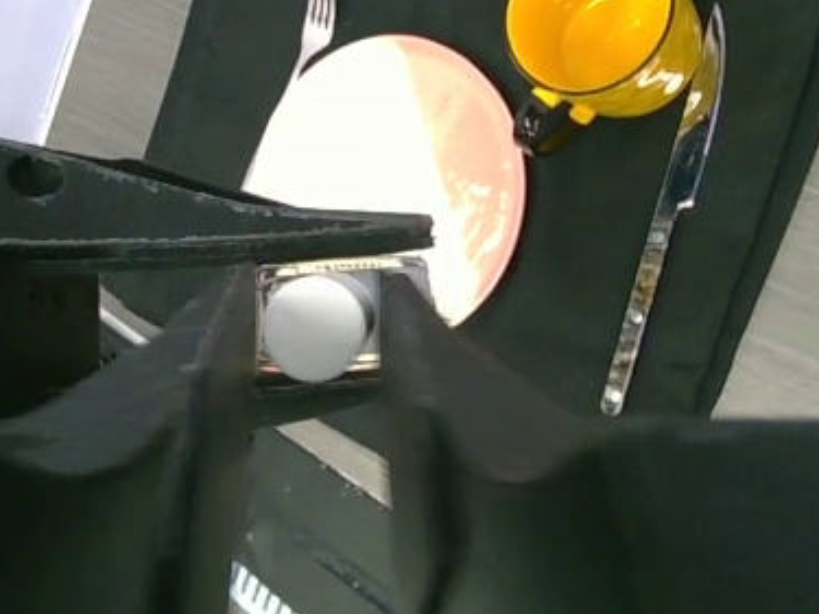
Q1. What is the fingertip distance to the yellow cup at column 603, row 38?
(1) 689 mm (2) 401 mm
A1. 2

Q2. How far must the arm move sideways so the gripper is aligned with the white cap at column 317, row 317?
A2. right by 1 mm

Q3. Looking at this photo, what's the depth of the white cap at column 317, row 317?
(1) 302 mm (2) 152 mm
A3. 2

